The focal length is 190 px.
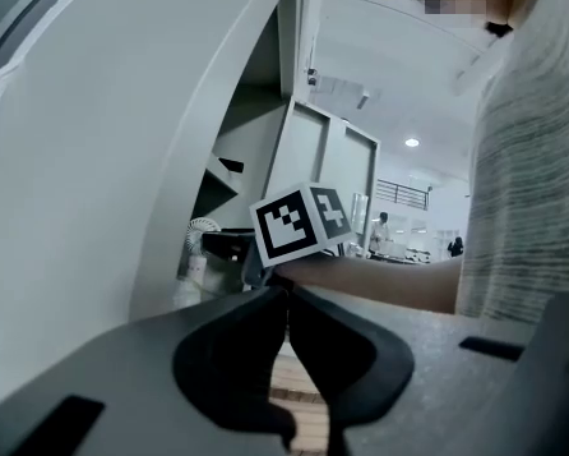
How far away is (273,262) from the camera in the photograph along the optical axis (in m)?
0.180

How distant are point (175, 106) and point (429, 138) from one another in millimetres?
3532

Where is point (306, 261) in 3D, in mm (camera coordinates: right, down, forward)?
(21, 33, 188)

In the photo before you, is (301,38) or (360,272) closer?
(360,272)

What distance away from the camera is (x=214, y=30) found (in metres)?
0.059

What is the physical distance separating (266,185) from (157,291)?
0.293 meters

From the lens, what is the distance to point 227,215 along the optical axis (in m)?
0.352

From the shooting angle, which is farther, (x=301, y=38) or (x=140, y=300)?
(x=301, y=38)

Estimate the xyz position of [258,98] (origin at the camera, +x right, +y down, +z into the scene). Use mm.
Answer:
(-60, -279, 361)

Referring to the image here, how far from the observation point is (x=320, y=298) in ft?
0.322

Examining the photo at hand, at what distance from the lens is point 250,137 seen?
0.359 metres

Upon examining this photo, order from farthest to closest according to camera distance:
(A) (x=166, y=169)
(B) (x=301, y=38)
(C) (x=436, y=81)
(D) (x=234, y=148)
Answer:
(C) (x=436, y=81) > (D) (x=234, y=148) > (B) (x=301, y=38) > (A) (x=166, y=169)

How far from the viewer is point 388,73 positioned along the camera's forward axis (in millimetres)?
1470

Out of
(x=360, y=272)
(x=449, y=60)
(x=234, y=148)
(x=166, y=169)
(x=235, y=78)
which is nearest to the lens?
(x=166, y=169)

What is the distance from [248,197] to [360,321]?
0.313 metres

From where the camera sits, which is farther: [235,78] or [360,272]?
[360,272]

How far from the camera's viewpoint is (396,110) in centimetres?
202.6

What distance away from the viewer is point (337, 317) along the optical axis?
7.9cm

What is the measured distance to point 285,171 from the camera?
363 mm

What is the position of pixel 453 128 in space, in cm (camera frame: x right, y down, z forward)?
(240.0, -131.5, 193.6)

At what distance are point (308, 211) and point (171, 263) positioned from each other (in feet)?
0.374

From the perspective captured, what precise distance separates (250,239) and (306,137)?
0.900 ft

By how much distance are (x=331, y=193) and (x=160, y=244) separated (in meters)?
0.166
